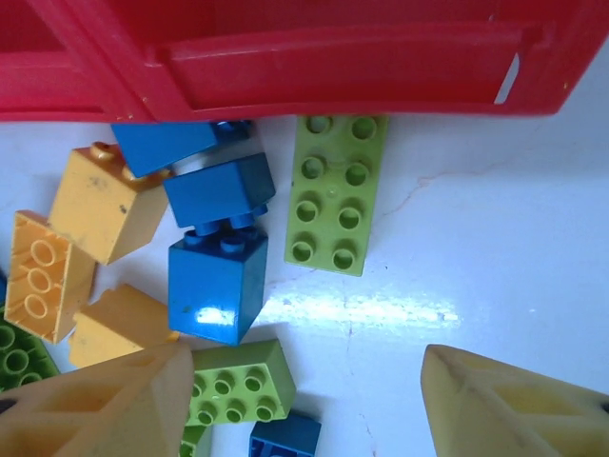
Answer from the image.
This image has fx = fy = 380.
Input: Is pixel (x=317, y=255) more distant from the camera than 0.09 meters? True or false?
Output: True
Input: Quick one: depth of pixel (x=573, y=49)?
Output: 0.087 meters
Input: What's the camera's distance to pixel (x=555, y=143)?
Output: 0.134 meters
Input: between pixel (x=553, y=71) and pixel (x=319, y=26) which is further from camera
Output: Pixel (x=319, y=26)
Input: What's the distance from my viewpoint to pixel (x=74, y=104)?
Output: 0.128 meters
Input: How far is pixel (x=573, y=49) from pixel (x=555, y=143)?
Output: 0.056 meters
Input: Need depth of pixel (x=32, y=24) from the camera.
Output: 0.156 meters
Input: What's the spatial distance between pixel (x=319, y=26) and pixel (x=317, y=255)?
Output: 0.086 meters
